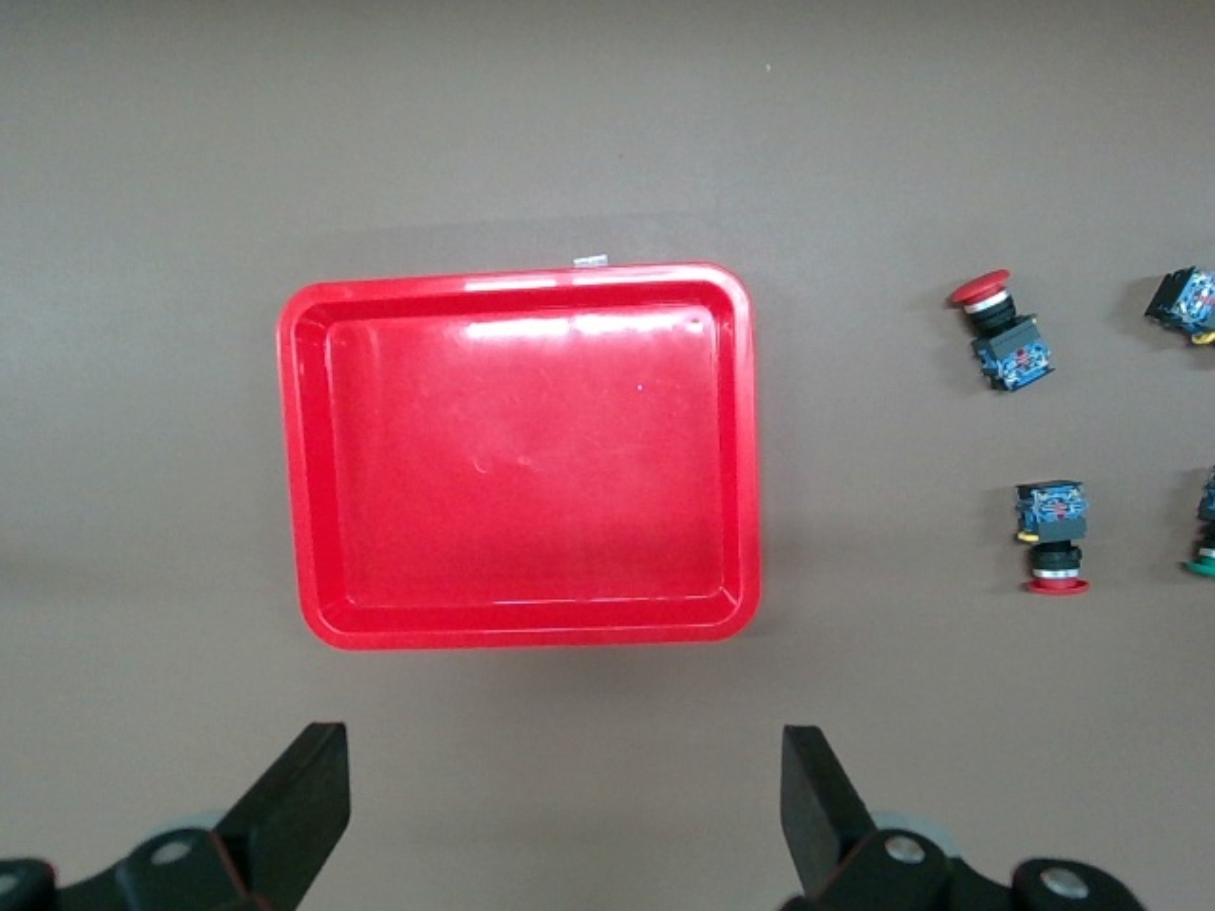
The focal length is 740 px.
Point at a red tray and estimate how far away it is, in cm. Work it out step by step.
Location: (523, 456)
Endpoints: (288, 465), (755, 451)
Size in pixels = √((755 − 288)² + (465 − 451)²) = 467 px
Actual size ≈ 32.8 cm
Depth = focal length × actual size / size in pixels = 740 × 32.8 / 467 = 52.0 cm
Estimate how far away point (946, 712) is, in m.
0.545
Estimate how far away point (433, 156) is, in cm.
52.2
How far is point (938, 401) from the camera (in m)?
0.523
